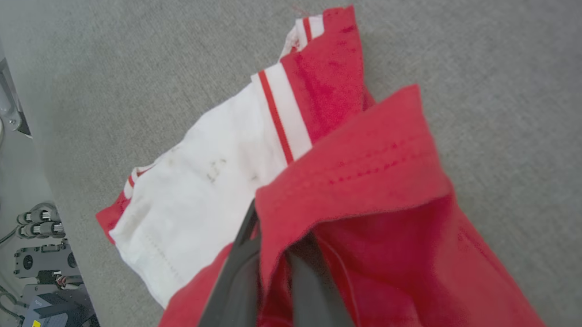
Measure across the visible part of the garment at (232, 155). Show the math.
Physical span ≈ 17.4 cm
Edge pixels: (125, 261), (358, 34)
Span in the image = √((358 − 125)² + (261 − 34)²) = 325 px
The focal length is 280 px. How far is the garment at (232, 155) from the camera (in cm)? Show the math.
Distance = focal length × physical span / span in the image = 280 × 17.4 / 325 = 15.0 cm
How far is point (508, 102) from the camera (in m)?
0.133
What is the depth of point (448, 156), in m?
0.135
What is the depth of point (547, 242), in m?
0.118
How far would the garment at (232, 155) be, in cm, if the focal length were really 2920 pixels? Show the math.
Distance = focal length × physical span / span in the image = 2920 × 17.4 / 325 = 156.3 cm
